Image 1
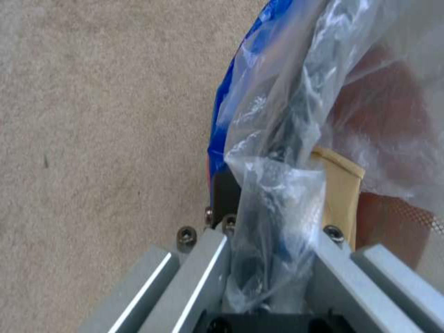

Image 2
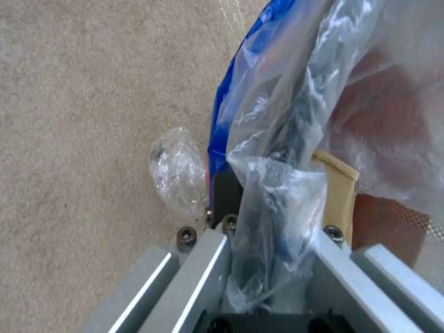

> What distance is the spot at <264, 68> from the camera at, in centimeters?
11.7 cm
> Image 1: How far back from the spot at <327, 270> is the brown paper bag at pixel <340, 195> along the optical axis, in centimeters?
8.6 cm
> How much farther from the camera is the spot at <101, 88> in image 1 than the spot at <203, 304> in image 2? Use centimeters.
26.8 cm
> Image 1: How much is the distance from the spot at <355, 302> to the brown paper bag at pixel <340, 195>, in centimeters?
10.7 cm
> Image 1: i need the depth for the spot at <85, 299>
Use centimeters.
31.6 cm
